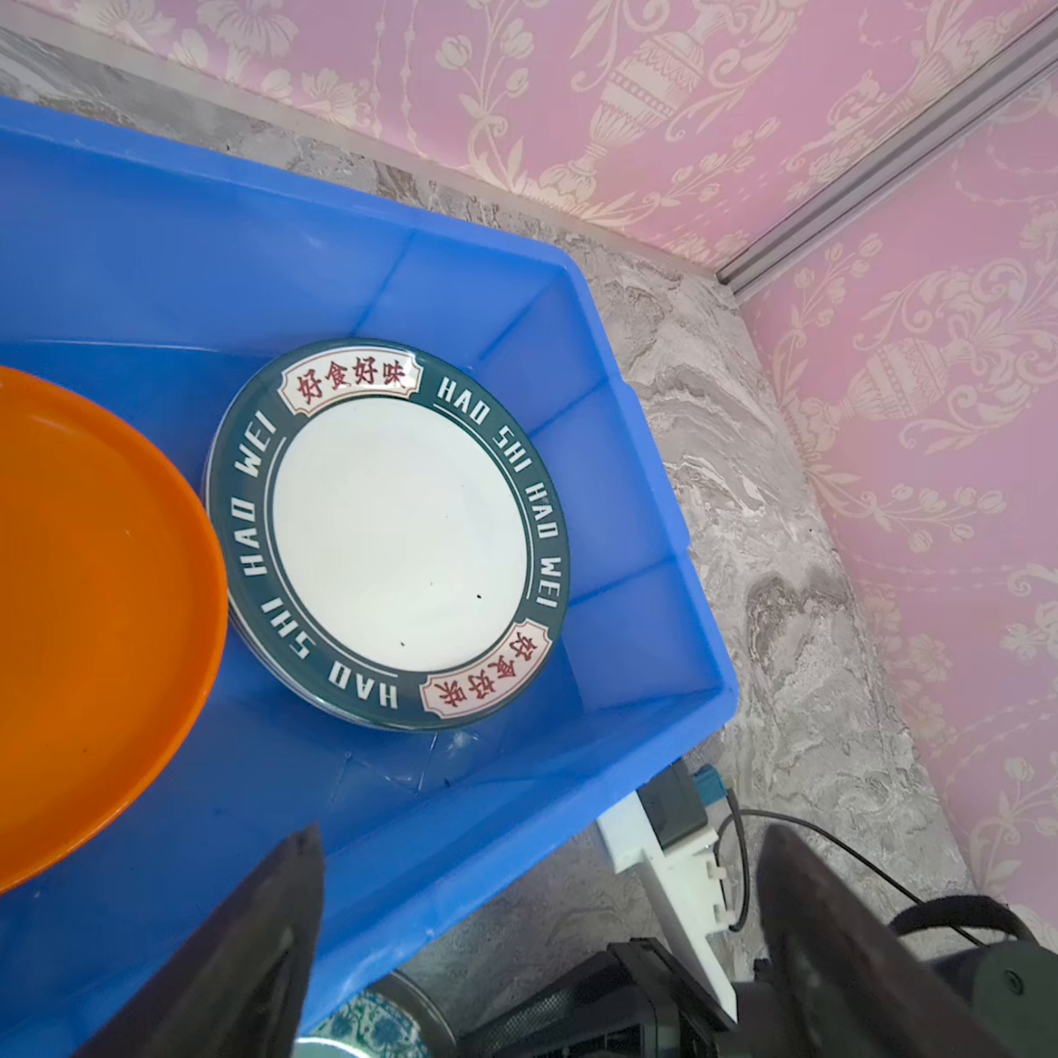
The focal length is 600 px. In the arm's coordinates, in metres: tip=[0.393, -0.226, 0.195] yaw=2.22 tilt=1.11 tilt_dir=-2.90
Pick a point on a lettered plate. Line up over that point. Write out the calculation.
Lettered plate: at (385, 516)
Where the gripper would land: (228, 868)
Error right in the picture ≈ 0.034 m
Error up in the picture ≈ 0.139 m
Picture right, in the arm's axes = (cos(yaw), sin(yaw)) = (cos(2.22), sin(2.22)) = (-0.605, 0.797)
Picture up, in the arm's axes = (-sin(yaw), cos(yaw)) = (-0.797, -0.605)
Move = error right · picture right + error up · picture up = 0.034 · (-0.605, 0.797) + 0.139 · (-0.797, -0.605) = (-0.131, -0.057) m
Target = tip + move = (0.393, -0.226) + (-0.131, -0.057) = (0.262, -0.283) m
Length of the move = √((-0.131)² + (-0.057)²) = 0.143 m
Already lined up (within 0.02 m)? 0.143 ≥ 0.02, so no
